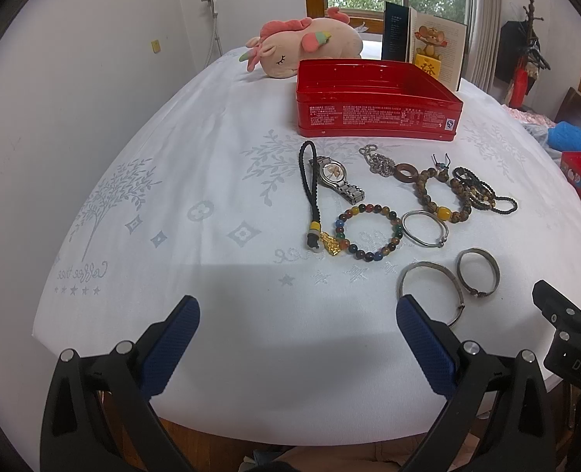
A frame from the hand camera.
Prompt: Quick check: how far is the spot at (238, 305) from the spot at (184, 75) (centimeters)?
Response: 190.1 cm

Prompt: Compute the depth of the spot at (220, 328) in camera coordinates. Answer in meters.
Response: 0.175 m

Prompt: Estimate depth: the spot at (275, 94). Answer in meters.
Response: 0.430 m

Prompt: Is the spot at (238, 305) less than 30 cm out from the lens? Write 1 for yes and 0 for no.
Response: 1

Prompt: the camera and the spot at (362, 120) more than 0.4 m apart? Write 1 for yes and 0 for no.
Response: 0

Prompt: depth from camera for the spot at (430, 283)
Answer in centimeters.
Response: 17.3 cm

